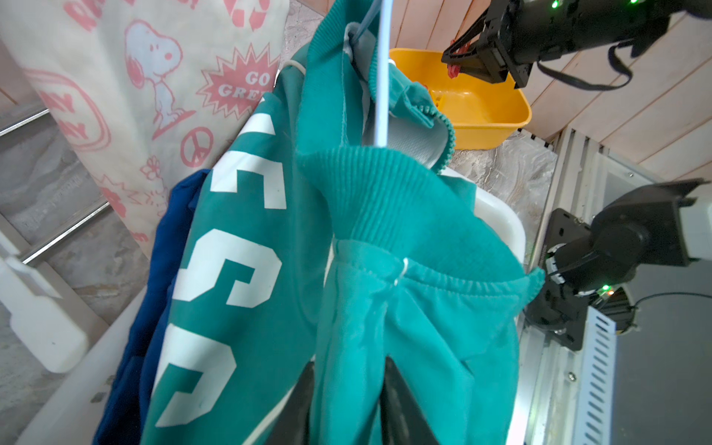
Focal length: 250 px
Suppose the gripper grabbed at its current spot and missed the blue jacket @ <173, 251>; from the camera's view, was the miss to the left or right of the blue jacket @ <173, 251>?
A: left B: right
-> B: right
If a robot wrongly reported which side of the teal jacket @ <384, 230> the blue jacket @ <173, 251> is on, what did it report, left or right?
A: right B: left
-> A: right
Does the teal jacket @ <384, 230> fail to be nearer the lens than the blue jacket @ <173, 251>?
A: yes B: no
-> B: no
